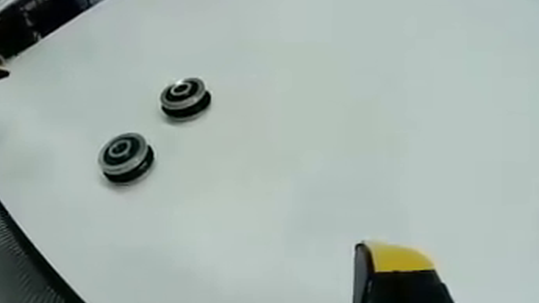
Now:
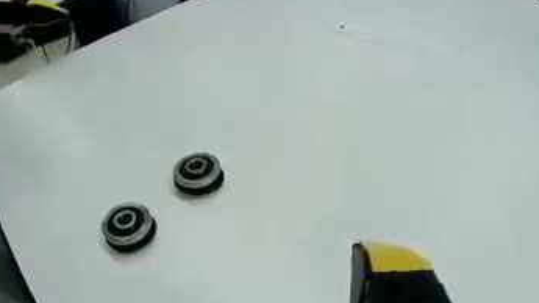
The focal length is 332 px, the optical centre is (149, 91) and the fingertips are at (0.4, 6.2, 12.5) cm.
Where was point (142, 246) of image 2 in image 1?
[140, 173]
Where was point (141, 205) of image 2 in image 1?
[135, 133]
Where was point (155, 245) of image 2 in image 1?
[153, 171]
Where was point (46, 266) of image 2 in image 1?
[45, 217]
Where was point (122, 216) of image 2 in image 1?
[117, 146]
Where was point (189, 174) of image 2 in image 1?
[175, 97]
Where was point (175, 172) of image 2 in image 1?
[162, 98]
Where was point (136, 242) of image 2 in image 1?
[134, 169]
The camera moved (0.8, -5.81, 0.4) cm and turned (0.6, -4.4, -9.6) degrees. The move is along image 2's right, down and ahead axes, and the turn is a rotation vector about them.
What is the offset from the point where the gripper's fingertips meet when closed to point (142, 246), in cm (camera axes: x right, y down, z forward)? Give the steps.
In image 1: (140, 173)
Lens distortion: too large to triangulate
Estimated depth ≈ 24.3 cm
Right of the camera ≈ -0.6 cm
Down from the camera ≈ 12.3 cm
Offset = (right, down, depth) - fingertips = (-0.6, 12.3, 24.3) - (0.4, 6.2, 12.5) = (-1.0, 6.1, 11.8) cm
Between the fingers? no
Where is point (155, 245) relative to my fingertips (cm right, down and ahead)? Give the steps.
In image 1: (153, 171)
Lens distortion: too large to triangulate
Estimated depth ≈ 24.3 cm
Right of the camera ≈ 0.5 cm
Down from the camera ≈ 12.2 cm
Offset = (right, down, depth) - fingertips = (0.5, 12.2, 24.3) - (0.4, 6.2, 12.5) = (0.1, 6.0, 11.8) cm
Between the fingers? no
